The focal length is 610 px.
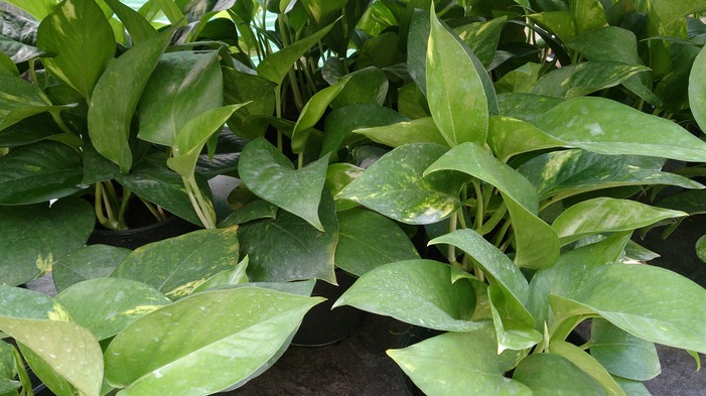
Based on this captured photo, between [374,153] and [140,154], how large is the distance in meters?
0.29

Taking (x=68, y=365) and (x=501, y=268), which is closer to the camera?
(x=68, y=365)

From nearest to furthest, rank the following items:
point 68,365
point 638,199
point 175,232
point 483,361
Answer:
point 68,365, point 483,361, point 175,232, point 638,199

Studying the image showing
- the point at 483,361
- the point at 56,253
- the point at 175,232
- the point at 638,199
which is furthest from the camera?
the point at 638,199

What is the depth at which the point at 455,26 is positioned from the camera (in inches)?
32.8

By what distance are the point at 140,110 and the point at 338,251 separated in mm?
272

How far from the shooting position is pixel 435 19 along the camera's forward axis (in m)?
0.50

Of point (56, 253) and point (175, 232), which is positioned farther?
point (175, 232)

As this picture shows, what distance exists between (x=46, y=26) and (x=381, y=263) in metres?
0.43

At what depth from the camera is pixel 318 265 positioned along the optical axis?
1.98ft

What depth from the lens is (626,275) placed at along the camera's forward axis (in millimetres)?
481

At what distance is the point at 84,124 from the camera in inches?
29.5

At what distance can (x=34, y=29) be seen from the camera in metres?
0.70

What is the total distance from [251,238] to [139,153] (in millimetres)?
198

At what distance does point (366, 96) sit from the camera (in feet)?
2.46

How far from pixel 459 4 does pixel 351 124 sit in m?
0.46

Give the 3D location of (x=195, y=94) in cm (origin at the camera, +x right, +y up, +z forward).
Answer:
(-17, 11, 64)

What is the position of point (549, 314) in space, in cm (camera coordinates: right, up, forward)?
(17, -10, 53)

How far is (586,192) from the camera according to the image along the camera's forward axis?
0.69 metres

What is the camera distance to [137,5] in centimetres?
222

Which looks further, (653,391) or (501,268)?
(653,391)

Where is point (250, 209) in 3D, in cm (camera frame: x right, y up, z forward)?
(-11, -1, 66)

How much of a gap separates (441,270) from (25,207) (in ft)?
1.57
